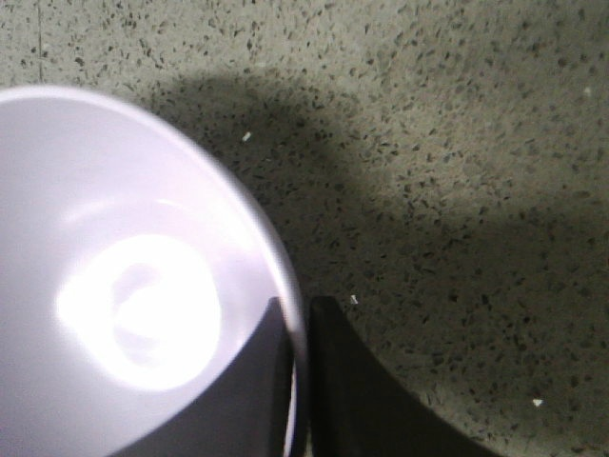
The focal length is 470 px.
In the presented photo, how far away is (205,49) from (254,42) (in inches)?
0.68

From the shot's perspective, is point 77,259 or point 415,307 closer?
point 415,307

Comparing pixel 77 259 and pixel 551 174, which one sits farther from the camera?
pixel 77 259

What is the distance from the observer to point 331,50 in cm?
14.7

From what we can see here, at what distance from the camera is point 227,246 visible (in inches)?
6.05

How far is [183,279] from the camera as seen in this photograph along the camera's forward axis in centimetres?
16.3

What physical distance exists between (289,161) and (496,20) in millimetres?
72

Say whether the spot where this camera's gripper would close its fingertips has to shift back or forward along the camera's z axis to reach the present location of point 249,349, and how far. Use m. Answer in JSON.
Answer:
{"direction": "back", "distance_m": 0.032}

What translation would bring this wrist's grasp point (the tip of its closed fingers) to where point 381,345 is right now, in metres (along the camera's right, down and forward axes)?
(0.023, 0.011, 0.025)

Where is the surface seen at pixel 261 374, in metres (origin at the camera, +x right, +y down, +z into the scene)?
(-0.007, 0.027, 0.080)

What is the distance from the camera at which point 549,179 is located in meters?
0.132

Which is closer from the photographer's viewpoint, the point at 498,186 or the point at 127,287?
the point at 498,186

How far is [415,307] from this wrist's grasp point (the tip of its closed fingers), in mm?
40

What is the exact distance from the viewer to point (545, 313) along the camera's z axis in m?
0.133

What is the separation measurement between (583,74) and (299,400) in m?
0.112

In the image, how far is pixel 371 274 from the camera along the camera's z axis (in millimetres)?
146

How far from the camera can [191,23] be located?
157 mm

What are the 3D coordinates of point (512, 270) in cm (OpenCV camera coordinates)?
(5.9, 1.6, 13.5)

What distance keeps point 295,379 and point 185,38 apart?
117 millimetres

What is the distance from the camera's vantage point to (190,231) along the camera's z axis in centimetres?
15.9

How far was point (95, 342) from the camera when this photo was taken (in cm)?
16.6

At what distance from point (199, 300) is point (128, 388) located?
0.039 meters

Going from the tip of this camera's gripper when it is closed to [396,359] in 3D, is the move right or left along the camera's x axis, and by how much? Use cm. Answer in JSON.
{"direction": "right", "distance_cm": 2.8}

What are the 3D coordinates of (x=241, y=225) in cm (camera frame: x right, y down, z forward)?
(-1.9, 0.4, 14.2)

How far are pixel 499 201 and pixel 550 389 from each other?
54 mm
